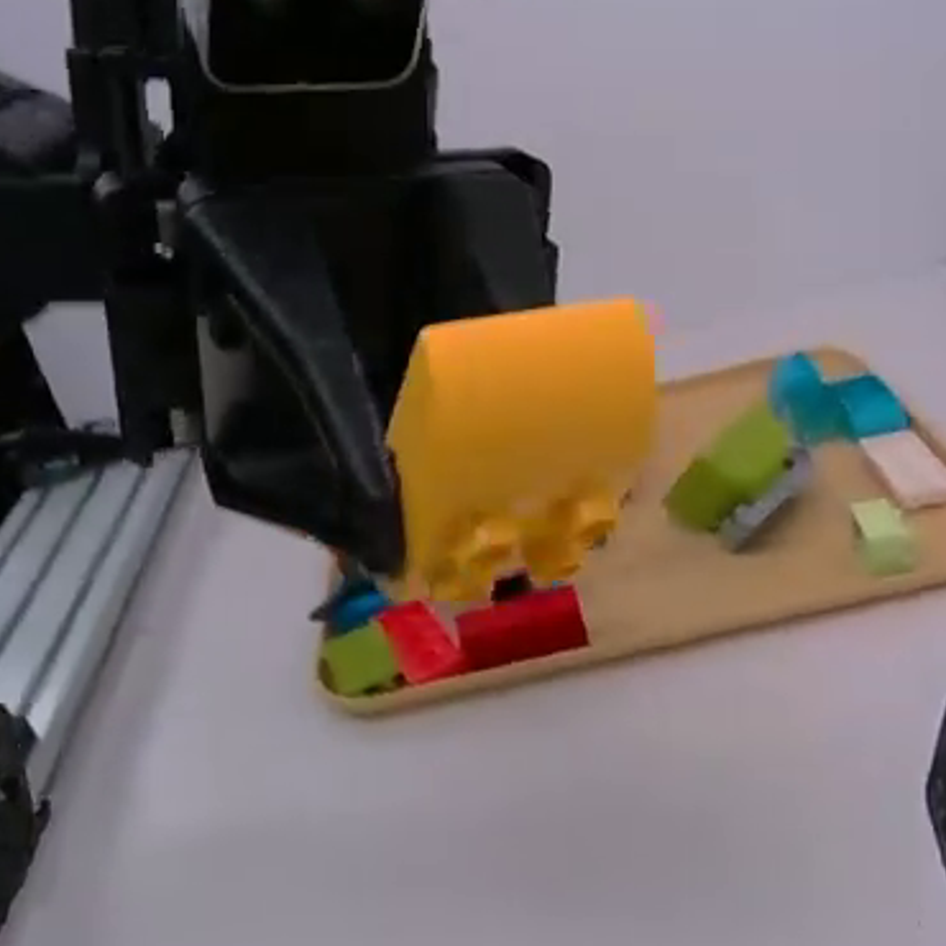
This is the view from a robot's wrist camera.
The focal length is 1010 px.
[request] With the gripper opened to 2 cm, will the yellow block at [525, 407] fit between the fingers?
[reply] No.
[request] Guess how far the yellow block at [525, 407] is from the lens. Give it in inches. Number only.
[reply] 5
